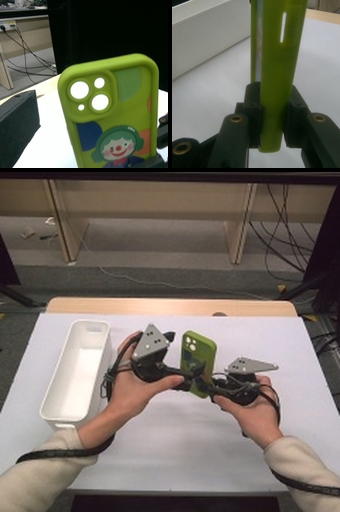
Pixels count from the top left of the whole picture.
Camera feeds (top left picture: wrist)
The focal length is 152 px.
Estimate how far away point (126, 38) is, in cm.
110.5
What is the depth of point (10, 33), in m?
1.392
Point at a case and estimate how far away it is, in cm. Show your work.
Pixel: (116, 116)
Edges: (66, 122), (157, 105)
Span in pixels = √((157 - 66)² + (122 - 105)²) = 93 px
Actual span ≈ 7.3 cm
Distance = focal length · actual span / span in pixels = 152 · 7.3 / 93 = 11.9 cm
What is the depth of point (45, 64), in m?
2.089
